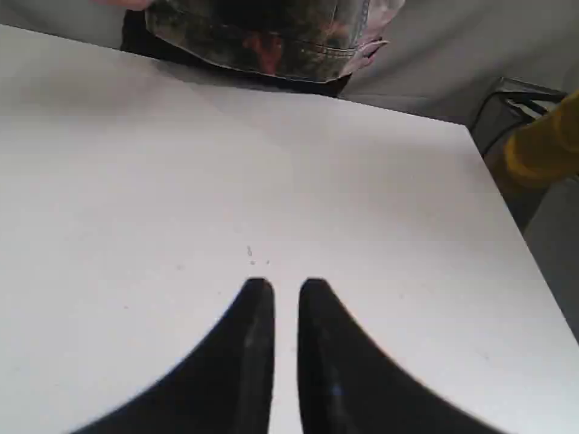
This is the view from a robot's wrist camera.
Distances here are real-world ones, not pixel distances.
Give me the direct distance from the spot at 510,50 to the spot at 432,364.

40.3 inches

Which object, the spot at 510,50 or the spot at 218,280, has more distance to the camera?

the spot at 510,50

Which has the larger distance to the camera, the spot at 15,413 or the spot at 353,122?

the spot at 353,122

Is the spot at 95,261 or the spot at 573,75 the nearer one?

the spot at 95,261

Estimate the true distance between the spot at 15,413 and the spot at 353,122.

18.2 inches

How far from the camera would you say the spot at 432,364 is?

14.4 inches

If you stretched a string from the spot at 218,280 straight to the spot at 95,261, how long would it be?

3.2 inches

